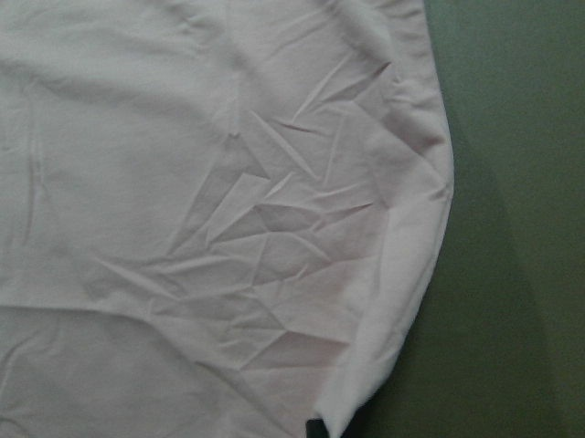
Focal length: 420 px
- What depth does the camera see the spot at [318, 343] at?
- 0.206 m
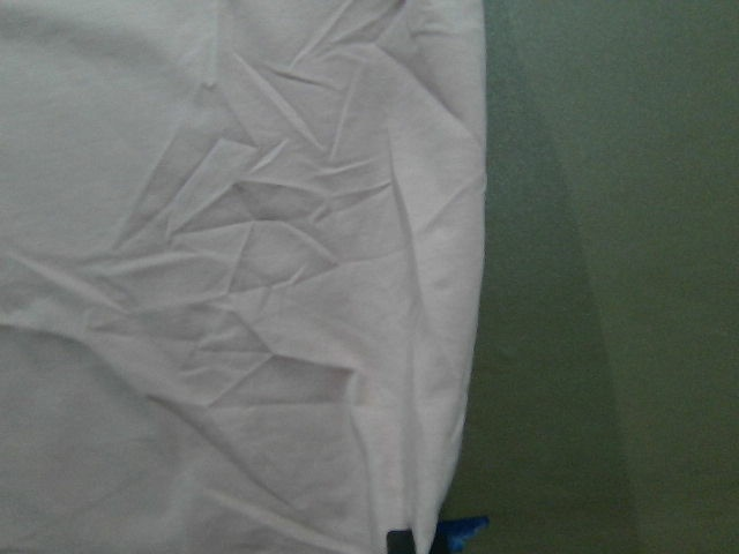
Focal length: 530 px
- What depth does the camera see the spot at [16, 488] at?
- 0.193 m
